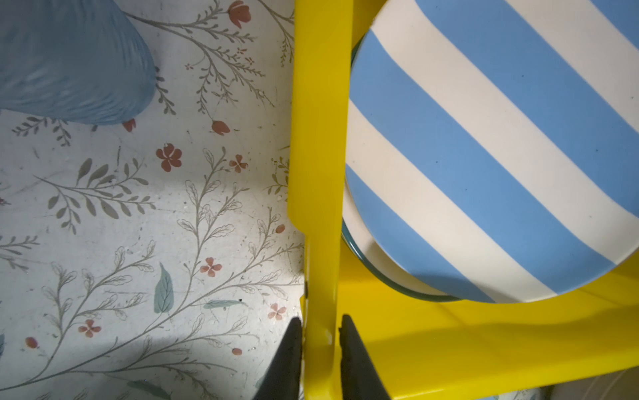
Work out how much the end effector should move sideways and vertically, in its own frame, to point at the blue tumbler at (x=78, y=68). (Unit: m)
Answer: Aligning the claw with the blue tumbler at (x=78, y=68) in the gripper's own frame takes 0.098 m to the left and 0.091 m up.
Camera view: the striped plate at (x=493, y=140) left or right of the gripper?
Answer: The striped plate at (x=493, y=140)? right.
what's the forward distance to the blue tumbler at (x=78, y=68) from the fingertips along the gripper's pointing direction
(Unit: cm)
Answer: 4.5 cm from the fingertips.
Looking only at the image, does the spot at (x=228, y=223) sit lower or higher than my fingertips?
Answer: The spot at (x=228, y=223) is higher in the image.
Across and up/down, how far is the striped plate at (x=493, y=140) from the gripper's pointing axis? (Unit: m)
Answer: It's 0.102 m to the right and 0.058 m up in the gripper's frame.
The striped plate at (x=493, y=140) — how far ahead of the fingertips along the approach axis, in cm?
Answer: 6.7 cm along the approach axis.
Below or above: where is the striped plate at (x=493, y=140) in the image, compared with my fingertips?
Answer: In the image, the striped plate at (x=493, y=140) is above the fingertips.
